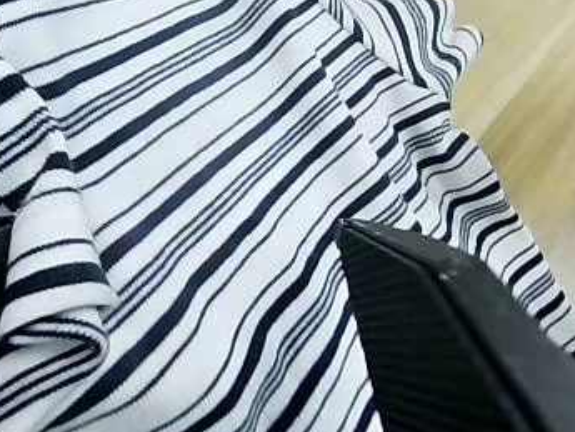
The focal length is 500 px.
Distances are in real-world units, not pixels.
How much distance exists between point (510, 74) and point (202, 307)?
27.0 centimetres

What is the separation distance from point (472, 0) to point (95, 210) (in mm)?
289

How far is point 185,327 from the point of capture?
0.107 metres

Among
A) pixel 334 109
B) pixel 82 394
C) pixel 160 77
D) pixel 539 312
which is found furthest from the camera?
pixel 539 312

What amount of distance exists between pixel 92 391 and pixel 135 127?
0.198 ft

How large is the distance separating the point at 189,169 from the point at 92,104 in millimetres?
28

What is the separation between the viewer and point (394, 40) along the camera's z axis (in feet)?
0.736

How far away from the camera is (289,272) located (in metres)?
0.135

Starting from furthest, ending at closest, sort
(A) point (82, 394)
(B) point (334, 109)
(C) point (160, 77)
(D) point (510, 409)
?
1. (B) point (334, 109)
2. (C) point (160, 77)
3. (A) point (82, 394)
4. (D) point (510, 409)

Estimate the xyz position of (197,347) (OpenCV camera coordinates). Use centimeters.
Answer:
(-1.9, 2.8, 10.7)

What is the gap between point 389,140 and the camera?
19.5 centimetres

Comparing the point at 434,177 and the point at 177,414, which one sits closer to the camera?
the point at 177,414

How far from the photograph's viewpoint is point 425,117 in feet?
0.687

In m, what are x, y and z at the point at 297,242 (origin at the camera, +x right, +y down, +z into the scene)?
(0.002, 0.007, 0.142)

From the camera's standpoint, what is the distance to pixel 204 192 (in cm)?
12.4

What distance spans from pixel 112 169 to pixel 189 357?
4.4 centimetres

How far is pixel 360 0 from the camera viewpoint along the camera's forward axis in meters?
0.220

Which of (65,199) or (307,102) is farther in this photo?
(307,102)

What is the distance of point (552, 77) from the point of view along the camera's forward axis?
0.362 m

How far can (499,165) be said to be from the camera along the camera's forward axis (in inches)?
10.18

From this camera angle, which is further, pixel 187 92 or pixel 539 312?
pixel 539 312

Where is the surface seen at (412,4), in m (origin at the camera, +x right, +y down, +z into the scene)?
(0.055, -0.096, 0.242)

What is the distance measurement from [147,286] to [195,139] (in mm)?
43
